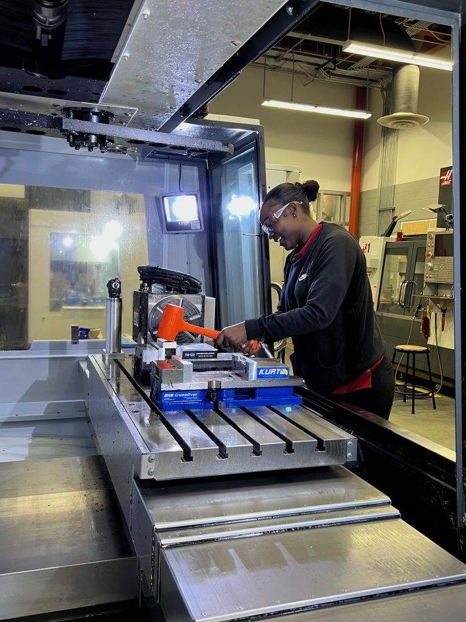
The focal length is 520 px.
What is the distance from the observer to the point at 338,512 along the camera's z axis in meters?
1.03

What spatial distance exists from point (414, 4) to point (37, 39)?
2.89ft

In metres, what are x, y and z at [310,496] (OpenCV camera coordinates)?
(0.16, 0.39, 1.08)

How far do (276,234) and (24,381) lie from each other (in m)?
1.64

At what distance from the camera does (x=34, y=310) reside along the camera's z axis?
2791 millimetres

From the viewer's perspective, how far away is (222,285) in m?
3.04

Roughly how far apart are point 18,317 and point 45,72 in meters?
1.66

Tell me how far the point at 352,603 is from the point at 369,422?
66cm

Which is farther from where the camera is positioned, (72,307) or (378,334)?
(72,307)

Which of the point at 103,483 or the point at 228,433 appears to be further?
the point at 103,483

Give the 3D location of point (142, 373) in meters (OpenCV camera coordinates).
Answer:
(-0.29, 0.20, 1.65)

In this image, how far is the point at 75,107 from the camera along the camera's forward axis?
159cm

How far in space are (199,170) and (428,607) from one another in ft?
8.63

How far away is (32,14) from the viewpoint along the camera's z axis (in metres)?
1.18

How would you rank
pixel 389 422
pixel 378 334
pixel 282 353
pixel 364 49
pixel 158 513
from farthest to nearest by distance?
pixel 364 49
pixel 282 353
pixel 378 334
pixel 389 422
pixel 158 513

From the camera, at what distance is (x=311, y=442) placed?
115 centimetres

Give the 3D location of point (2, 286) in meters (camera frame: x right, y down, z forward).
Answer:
(-1.21, -0.13, 2.72)

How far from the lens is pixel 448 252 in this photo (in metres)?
4.50

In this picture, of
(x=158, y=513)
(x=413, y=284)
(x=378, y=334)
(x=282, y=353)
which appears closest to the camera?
(x=158, y=513)

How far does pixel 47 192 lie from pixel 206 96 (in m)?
1.53

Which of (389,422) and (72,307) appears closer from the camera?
(389,422)

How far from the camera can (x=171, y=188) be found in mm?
2983

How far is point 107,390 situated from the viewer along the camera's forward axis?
155 cm
